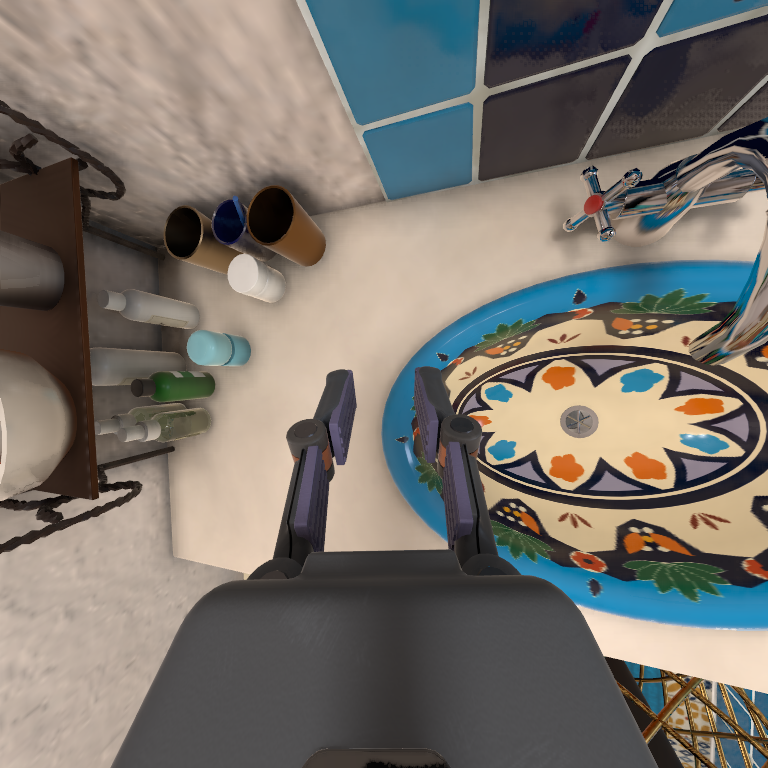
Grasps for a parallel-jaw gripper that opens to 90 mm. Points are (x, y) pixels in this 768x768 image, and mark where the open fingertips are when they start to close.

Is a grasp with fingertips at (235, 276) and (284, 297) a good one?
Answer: Yes

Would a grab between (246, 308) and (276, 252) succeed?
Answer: No

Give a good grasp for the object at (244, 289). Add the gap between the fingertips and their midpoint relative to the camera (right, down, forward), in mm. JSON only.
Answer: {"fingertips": [[253, 302], [270, 260]], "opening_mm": 58, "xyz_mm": [-162, -136, 358]}

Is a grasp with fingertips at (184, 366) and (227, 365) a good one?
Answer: No

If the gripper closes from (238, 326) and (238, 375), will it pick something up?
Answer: No

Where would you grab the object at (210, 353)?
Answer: [[218, 373], [221, 325]]

